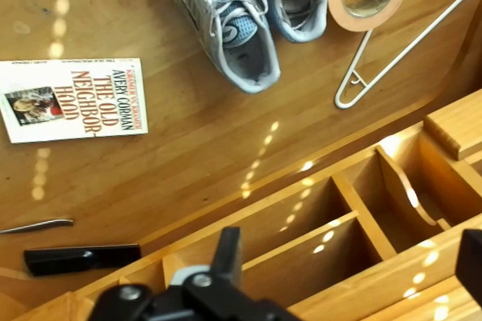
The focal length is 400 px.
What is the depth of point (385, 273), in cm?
44.5
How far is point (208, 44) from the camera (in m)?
0.478
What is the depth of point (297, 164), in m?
0.767
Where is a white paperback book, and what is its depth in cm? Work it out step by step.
Location: (67, 97)
Edges: (63, 60), (68, 138)
Apparent size = sqrt((68 - 63)^2 + (138 - 60)^2) = 78 px
Real size ≈ 10.9 cm
Depth = focal length * real size / apparent size = 400 * 10.9 / 78 = 55.9 cm
